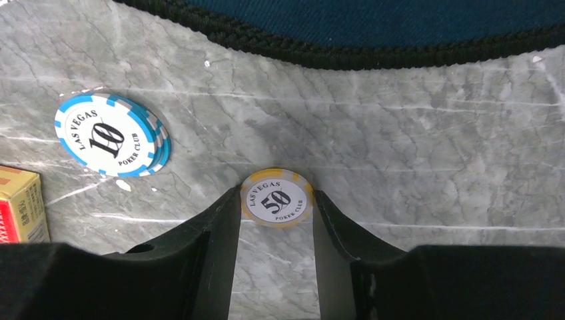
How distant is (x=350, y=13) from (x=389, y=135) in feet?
0.190

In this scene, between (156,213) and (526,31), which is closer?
(526,31)

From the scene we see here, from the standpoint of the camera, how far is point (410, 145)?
137 millimetres

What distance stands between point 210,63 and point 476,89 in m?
0.110

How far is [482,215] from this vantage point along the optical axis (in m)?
0.165

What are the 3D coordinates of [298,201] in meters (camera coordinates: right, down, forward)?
(0.005, 0.022, 0.149)

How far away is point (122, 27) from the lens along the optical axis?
0.105 meters

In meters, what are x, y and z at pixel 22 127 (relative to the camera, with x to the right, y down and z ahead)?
(-0.119, -0.014, 0.128)

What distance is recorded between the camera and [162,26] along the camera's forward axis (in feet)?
0.342

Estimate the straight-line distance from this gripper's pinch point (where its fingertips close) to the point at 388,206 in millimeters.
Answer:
63

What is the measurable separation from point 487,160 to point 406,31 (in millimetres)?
84

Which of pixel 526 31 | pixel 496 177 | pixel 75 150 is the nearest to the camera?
pixel 526 31

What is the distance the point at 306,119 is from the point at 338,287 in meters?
0.079

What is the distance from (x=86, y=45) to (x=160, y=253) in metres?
0.090

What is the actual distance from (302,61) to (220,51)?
0.032 metres

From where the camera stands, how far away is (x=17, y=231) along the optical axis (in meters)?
0.139

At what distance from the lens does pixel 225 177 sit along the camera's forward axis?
0.480 ft

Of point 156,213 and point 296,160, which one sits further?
point 156,213

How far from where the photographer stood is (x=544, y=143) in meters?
0.137

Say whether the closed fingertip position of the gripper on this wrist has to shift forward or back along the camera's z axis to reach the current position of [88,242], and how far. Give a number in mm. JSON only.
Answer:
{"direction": "forward", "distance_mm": 26}

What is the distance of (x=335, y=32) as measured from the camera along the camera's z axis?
102 millimetres

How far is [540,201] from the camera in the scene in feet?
0.523

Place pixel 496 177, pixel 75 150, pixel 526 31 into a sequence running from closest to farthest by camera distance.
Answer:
pixel 526 31, pixel 75 150, pixel 496 177

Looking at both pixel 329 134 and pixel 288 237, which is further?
pixel 288 237

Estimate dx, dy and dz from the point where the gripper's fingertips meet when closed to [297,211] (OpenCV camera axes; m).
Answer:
(0.011, 0.009, 0.004)

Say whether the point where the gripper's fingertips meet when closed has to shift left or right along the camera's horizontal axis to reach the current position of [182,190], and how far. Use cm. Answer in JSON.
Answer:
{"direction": "left", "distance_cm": 4.9}

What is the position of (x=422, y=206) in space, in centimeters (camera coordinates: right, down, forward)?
(7.5, 2.7, 16.1)
